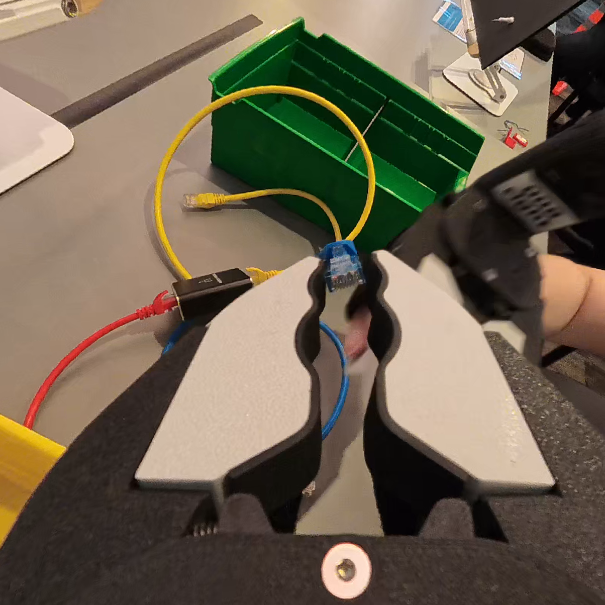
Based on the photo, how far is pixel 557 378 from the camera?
24.03 inches

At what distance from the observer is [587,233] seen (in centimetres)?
131.4

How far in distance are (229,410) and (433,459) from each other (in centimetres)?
3.7

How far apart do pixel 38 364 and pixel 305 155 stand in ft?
0.91

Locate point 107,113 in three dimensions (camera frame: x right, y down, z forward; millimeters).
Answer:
(-203, -203, 453)

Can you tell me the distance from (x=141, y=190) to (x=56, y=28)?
0.820 feet

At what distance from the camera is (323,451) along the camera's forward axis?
0.34 metres

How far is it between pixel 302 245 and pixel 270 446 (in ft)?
1.26

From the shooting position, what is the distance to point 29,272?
1.135ft

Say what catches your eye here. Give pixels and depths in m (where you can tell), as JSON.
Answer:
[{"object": "green bin", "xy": [338, 143]}, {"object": "red cord", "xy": [73, 353]}, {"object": "yellow cord", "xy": [266, 90]}, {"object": "small black switch", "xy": [211, 290], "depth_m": 0.328}]

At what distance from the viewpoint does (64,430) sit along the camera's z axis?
30.0 cm

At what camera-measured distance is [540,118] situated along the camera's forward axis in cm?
92.4

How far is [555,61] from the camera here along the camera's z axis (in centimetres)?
166.5

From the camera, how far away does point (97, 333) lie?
0.32 m

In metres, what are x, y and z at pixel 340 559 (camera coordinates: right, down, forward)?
(0.005, 0.032, 0.053)
